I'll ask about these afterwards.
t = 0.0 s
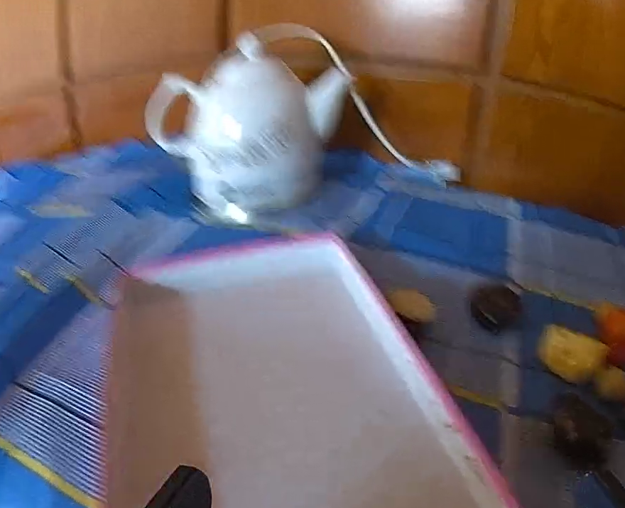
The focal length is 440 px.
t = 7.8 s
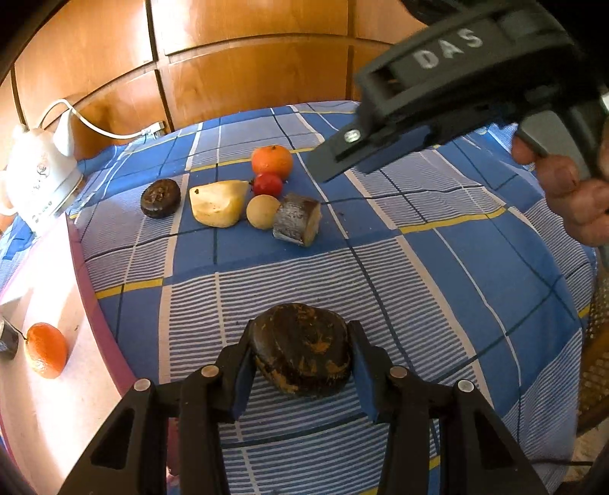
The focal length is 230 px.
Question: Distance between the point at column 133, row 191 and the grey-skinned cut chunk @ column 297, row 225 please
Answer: 22.6 cm

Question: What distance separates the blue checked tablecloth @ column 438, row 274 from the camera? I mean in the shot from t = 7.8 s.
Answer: 14.6 cm

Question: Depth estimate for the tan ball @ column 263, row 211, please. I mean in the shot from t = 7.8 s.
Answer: 16.4 cm

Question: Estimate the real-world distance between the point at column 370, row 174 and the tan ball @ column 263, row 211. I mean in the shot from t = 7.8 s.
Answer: 13.0 cm

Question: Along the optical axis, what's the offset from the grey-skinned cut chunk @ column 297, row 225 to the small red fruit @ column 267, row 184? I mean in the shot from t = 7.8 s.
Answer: 4.3 cm

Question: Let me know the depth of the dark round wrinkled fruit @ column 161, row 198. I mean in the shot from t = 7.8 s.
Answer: 17.7 cm

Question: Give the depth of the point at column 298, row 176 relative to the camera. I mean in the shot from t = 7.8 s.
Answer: 22.2 cm

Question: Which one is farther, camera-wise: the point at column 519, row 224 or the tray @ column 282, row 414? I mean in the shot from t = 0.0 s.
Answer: The point at column 519, row 224

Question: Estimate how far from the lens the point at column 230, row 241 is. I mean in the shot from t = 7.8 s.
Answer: 16.8 cm

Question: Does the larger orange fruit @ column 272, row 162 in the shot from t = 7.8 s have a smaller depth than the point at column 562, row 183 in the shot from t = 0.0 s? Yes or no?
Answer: Yes

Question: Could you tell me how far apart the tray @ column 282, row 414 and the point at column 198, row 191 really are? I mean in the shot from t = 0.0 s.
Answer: 32.3 cm

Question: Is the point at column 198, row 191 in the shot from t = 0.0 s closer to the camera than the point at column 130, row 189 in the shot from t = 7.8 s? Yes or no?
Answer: No

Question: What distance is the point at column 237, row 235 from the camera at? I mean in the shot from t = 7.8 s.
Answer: 17.1 cm

